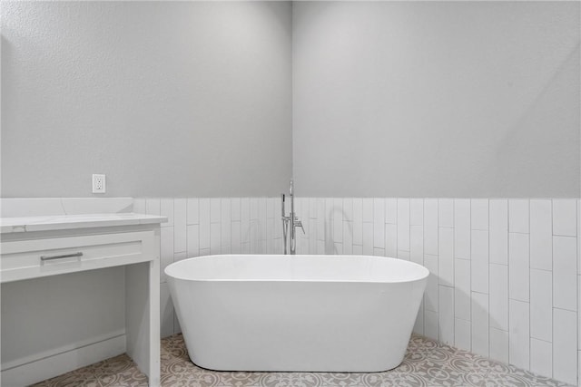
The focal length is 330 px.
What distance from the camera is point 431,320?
2086 mm

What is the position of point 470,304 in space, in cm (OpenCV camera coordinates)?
(105, 64, 190)

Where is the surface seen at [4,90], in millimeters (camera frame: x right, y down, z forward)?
(-1355, -490, 1543)

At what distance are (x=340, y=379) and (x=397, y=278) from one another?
0.70 meters

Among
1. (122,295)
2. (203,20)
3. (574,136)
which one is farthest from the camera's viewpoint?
(203,20)

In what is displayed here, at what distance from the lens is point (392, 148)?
2.27 meters

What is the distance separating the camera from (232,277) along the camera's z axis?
2205mm

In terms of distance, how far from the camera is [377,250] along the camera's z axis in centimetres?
235

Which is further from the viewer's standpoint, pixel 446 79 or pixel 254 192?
pixel 254 192

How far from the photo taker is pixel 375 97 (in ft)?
7.73

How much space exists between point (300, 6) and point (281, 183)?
5.16ft

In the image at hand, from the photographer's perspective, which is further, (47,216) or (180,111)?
(180,111)

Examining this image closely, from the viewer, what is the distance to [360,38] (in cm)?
245

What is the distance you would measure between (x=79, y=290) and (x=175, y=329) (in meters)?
0.70

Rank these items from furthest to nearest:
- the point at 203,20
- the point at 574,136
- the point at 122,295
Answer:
the point at 203,20 > the point at 122,295 > the point at 574,136

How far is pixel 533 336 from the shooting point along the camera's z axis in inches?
65.6

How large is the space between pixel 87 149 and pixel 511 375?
8.26ft

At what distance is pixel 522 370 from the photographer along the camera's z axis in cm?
169

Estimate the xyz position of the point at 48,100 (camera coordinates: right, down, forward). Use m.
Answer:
(-1.24, -0.48, 1.67)

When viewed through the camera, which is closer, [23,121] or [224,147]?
[23,121]

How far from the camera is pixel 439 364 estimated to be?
69.1 inches

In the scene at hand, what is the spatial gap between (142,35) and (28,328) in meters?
1.72

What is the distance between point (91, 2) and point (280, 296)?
1897 mm
